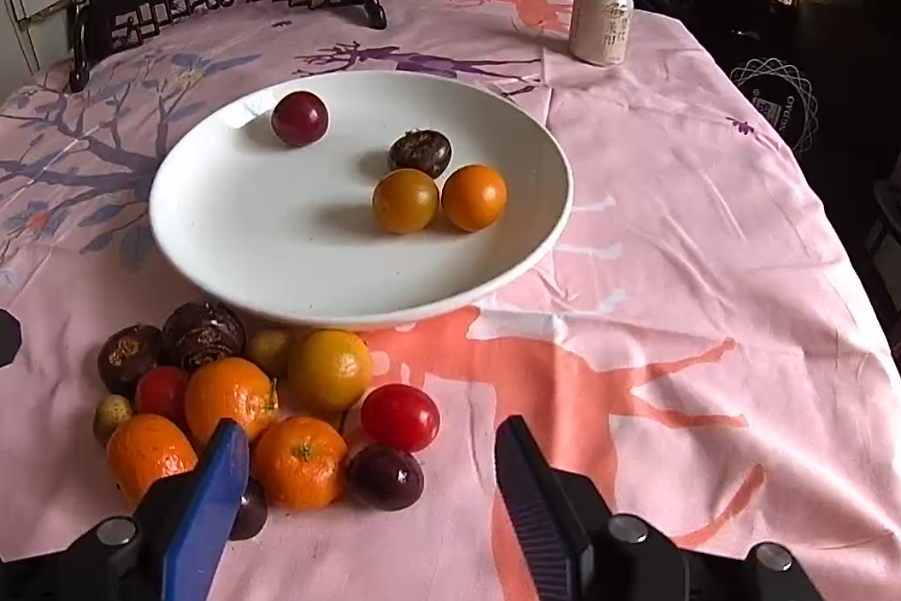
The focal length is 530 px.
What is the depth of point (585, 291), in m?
0.273
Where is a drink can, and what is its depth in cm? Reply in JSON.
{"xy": [602, 20], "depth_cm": 44.7}
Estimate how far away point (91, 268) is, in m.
0.306
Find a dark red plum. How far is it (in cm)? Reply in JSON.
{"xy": [298, 117], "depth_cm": 35.0}
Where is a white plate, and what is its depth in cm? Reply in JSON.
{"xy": [245, 242], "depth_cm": 30.4}
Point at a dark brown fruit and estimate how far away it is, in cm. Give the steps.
Position in the image: (419, 150)
Edge pixels: (393, 144), (450, 159)
Span in pixels = √((450 - 393)² + (159 - 144)²) = 59 px
Physical span ≈ 3.7 cm
Depth = focal length · physical span / span in pixels = 530 · 3.7 / 59 = 33.2 cm
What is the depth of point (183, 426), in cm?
21.2
